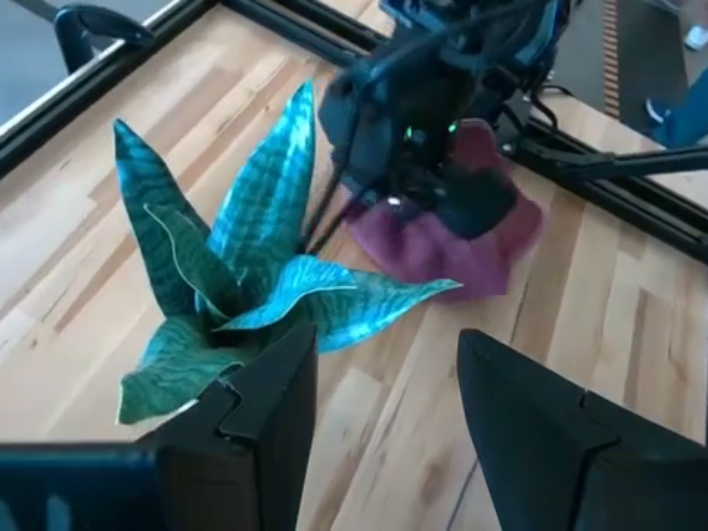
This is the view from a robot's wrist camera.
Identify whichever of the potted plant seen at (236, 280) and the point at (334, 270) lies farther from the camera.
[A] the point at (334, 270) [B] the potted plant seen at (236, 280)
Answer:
B
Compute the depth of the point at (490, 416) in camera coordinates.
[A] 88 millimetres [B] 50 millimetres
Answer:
A
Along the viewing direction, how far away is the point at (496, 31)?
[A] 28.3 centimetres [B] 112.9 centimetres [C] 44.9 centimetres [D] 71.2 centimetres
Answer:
A
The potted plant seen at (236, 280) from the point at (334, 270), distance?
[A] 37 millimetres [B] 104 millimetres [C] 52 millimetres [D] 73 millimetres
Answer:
B
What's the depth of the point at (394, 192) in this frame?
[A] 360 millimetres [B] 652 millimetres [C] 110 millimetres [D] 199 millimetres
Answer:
A
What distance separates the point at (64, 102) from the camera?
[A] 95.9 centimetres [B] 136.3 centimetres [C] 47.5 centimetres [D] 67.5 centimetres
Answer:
C
